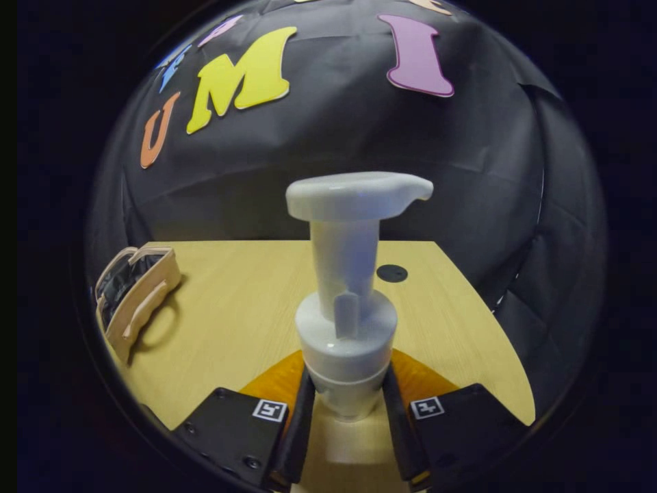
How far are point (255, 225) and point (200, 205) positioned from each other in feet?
0.668

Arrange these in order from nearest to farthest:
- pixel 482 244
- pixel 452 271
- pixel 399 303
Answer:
pixel 399 303, pixel 452 271, pixel 482 244

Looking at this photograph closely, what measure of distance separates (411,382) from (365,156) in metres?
0.517

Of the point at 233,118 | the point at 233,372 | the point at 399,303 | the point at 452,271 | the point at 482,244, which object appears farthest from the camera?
the point at 482,244

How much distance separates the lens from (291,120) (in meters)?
0.452

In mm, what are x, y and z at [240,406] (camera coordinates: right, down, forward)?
(-39, 74, 65)

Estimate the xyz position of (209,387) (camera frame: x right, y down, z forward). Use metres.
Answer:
(-0.139, 0.173, 0.175)

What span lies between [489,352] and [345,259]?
26.4 centimetres

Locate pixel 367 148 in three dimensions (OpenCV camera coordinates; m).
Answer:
(0.088, -0.263, 0.480)

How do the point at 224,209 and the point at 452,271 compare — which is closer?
the point at 452,271

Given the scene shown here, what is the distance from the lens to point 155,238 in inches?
26.54

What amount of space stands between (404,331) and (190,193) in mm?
701

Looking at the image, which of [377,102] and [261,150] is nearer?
[377,102]

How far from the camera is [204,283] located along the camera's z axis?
1.267ft

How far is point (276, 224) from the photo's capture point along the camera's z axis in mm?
602

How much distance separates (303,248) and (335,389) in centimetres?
42.7

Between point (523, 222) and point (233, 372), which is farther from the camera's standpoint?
point (523, 222)

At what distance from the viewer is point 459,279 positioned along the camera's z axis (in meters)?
0.350

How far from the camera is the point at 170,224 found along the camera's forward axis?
2.121ft

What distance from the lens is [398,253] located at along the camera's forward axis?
46.0 cm

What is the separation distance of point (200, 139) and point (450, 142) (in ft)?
2.203

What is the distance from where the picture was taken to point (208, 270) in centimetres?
43.4

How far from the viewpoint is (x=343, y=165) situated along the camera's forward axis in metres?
0.505
